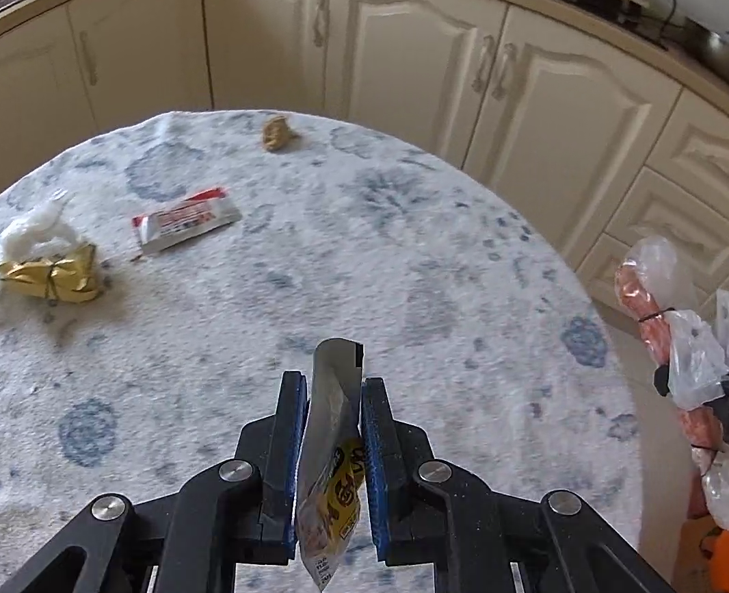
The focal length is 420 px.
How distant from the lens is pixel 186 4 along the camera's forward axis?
86.3 cm

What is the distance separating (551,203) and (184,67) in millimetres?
1063

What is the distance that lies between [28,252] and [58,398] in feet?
0.375

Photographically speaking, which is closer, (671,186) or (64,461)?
(64,461)

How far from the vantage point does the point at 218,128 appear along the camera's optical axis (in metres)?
0.373

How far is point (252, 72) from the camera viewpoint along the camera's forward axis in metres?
1.064

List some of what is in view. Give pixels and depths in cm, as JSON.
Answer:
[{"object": "white plastic wad", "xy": [33, 231], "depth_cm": 23.1}, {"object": "gold wrapper", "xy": [52, 275], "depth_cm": 21.9}, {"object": "round table", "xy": [396, 267], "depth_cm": 30.0}]

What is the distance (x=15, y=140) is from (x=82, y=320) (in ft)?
2.437

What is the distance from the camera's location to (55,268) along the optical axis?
8.71 inches

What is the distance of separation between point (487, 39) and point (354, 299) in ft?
2.512

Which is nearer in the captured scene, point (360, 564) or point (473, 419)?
point (360, 564)

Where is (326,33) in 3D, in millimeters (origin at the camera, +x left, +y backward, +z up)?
(81, -890, 638)

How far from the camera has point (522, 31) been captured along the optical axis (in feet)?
2.300

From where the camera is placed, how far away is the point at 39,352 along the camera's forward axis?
21.3 centimetres

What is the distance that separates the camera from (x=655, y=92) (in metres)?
0.650

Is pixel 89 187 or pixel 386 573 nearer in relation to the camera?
pixel 386 573

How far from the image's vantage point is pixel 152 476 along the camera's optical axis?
0.630 ft

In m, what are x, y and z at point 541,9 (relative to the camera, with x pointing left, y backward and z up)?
(-0.365, -0.646, 0.558)
